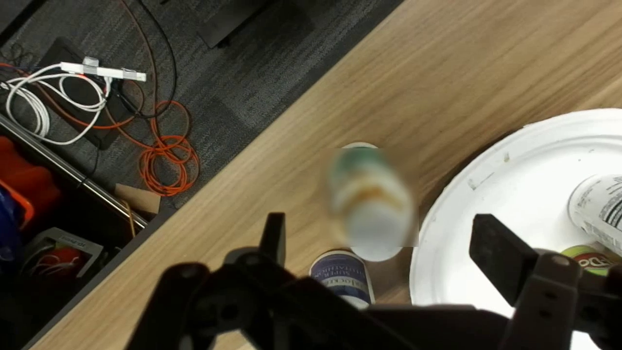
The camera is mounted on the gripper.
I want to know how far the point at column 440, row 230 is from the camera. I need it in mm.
Depth: 239 mm.
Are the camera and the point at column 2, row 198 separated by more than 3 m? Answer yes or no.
No.
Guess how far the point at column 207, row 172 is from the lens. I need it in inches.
Close to 54.7 in.
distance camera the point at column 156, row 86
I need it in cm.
The depth is 129.0 cm.
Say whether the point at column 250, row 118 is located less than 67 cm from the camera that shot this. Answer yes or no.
No.
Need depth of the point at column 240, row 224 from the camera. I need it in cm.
Depth: 26.5 cm.
